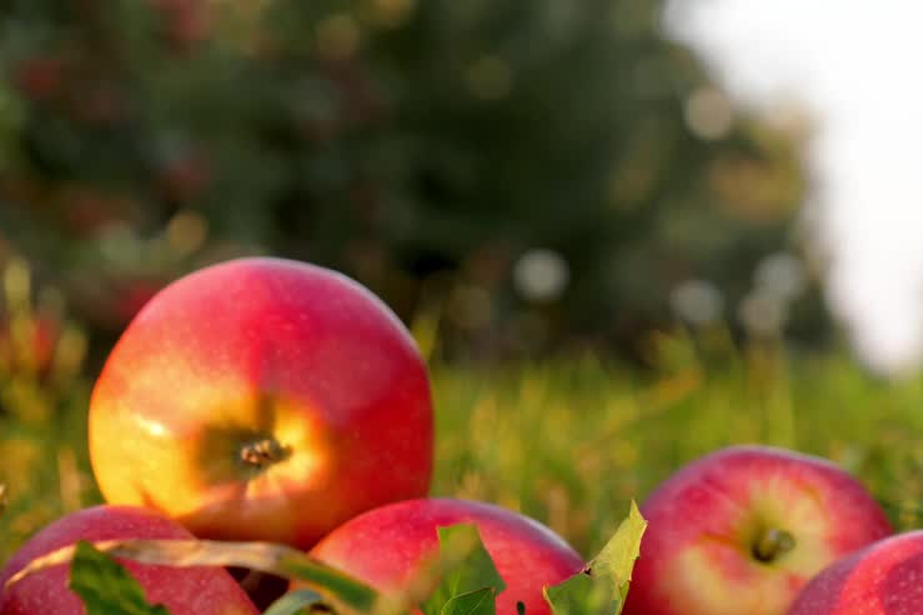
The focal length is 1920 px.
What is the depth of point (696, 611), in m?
0.443
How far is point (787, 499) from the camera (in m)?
0.462
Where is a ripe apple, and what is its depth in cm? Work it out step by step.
Pixel: (262, 405)
Endpoints: (90, 409), (430, 399)
Apparent span = √((430 - 90)² + (409 - 399)²) = 340 px
Real span ≈ 7.5 cm
Distance from the camera = focal length × real span / apparent span = 1920 × 7.5 / 340 = 42.4 cm
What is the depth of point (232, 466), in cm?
42.7
